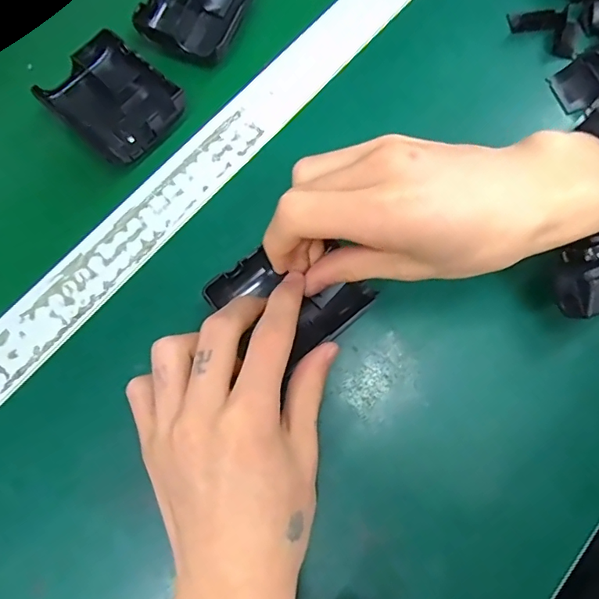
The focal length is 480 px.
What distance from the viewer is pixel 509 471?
27.5 centimetres

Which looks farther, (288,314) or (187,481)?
(288,314)

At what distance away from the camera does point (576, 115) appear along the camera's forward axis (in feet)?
1.10

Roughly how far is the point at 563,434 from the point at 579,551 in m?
0.06

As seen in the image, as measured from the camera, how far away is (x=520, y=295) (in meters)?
0.29

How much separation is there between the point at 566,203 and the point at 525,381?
0.11 m

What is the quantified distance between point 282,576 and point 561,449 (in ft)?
0.56

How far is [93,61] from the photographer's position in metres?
0.32

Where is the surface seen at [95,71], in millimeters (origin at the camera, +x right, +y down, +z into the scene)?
(-135, -151, 321)

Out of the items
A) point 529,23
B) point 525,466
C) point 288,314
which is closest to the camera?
point 288,314

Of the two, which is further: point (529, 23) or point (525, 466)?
point (529, 23)

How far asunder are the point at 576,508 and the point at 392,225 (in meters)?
0.19

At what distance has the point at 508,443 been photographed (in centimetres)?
27.9

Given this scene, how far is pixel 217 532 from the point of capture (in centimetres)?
20.4

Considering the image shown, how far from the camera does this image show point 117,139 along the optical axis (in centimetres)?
32.2

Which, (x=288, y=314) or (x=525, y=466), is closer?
(x=288, y=314)

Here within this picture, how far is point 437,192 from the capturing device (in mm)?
206

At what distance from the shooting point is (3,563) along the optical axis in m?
0.26

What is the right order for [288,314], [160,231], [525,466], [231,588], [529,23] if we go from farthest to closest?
[529,23]
[160,231]
[525,466]
[288,314]
[231,588]

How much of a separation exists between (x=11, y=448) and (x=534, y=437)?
0.30 metres

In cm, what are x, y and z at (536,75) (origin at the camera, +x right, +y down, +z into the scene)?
(17.0, -16.0, 34.5)

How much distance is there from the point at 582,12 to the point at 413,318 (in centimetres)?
26.5

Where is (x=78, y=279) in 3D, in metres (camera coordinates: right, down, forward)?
(-0.139, -0.013, 0.303)
